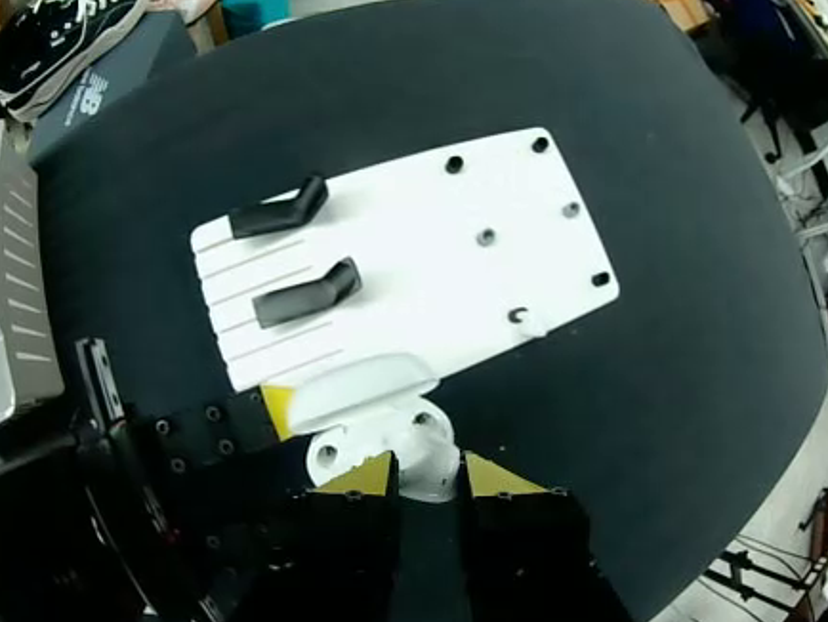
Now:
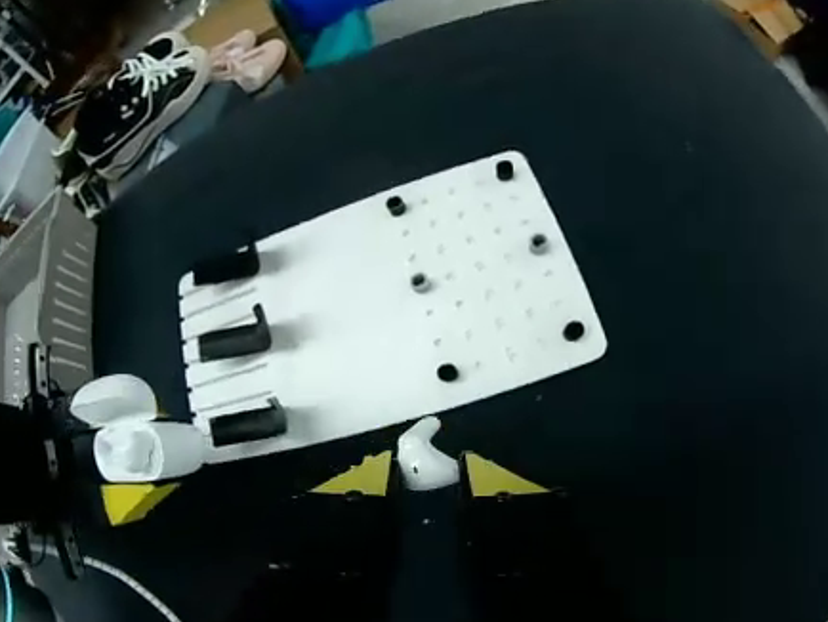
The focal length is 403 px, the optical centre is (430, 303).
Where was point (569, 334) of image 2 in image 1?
[596, 282]
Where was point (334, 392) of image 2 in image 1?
[416, 341]
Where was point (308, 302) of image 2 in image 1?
[372, 255]
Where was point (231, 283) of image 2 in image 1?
[271, 235]
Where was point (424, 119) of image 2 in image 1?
[457, 82]
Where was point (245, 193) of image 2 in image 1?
[263, 134]
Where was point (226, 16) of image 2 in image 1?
out of view
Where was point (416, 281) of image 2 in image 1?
[485, 235]
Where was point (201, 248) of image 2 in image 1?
[210, 195]
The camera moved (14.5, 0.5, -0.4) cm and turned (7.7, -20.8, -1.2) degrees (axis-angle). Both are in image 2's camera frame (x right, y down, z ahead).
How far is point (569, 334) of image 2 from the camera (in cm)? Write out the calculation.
Match in image 1: (596, 282)
Lens distortion: too large to triangulate
Depth ≈ 23.2 cm
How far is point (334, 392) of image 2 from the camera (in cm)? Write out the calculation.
Match in image 1: (416, 341)
Lens distortion: small
With the camera's turn undone = (416, 341) rotated by (-7.7, 20.8, 1.2) degrees = (567, 402)
Parallax in x = 567 - 334 = 233 px
Pixels from centre = 567 - 430 = 137 px
Depth = (focal length × move right - pixels from centre × move ahead) / parallax = (403 × 14.5 - 137 × (-0.4)) / 233 = (5843.5 - (-54.8)) / 233 = 5898.3 / 233 = 25.3 cm
